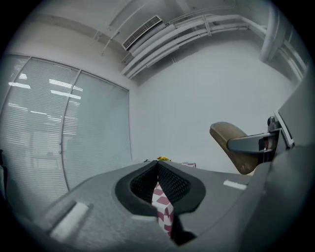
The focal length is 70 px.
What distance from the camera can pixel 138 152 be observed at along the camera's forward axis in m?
1.44

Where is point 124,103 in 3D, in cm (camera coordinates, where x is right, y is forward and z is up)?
(-65.2, 137.7, 44.1)

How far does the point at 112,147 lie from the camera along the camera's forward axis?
1.05 meters

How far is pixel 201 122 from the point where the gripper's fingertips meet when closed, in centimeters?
99.2

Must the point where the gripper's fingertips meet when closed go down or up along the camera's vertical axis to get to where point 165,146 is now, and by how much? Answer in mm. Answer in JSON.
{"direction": "down", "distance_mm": 284}

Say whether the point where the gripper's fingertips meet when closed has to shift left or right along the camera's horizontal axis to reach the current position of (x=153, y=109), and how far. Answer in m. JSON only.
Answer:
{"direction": "left", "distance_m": 0.089}

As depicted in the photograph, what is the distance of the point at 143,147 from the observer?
1.44m

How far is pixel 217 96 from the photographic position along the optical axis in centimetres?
79.2

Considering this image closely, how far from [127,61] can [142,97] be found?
43.05 inches

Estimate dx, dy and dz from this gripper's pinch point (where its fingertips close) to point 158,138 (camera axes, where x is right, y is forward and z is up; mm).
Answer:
(13, 1154, -169)

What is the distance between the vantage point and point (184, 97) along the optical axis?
1.07 metres

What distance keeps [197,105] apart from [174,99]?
1.284 feet

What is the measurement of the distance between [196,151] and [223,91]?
35.10 inches

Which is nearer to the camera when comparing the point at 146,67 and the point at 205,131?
the point at 205,131

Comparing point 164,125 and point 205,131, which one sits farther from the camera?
point 164,125

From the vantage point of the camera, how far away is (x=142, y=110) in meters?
1.57

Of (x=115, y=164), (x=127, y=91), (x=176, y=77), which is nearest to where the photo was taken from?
(x=115, y=164)

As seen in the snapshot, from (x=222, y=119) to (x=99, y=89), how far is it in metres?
1.88

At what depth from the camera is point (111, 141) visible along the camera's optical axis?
1053mm

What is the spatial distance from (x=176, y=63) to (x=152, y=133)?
1.46 meters

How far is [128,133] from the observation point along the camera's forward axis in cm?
133.6

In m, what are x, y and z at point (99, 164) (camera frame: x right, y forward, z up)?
(-0.807, 0.823, -0.544)

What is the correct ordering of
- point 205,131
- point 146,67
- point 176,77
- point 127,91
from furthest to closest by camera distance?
point 146,67, point 127,91, point 176,77, point 205,131

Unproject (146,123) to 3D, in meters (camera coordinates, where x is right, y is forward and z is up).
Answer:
(-0.199, 1.451, 0.047)

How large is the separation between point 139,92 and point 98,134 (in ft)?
4.28

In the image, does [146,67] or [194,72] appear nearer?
[194,72]

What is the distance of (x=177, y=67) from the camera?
1183mm
